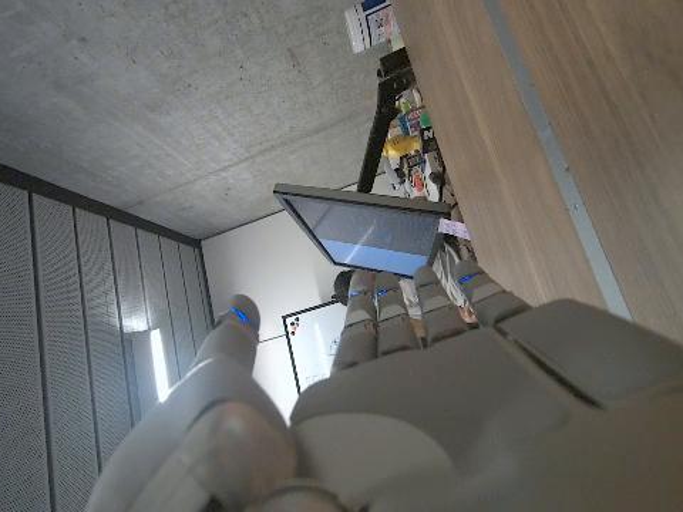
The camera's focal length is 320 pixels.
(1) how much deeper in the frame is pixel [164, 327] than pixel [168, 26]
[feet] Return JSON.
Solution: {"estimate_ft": 3.0}
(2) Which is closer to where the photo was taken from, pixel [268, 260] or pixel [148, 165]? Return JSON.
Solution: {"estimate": "pixel [148, 165]"}
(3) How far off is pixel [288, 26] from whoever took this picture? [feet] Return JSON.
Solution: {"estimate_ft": 3.7}
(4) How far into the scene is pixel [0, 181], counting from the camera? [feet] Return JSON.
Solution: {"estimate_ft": 4.1}
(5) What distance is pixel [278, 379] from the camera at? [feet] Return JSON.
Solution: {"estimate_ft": 7.4}
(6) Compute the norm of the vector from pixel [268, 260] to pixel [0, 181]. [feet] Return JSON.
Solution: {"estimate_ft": 5.1}
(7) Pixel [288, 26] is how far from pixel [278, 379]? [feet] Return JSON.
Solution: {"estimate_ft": 6.4}
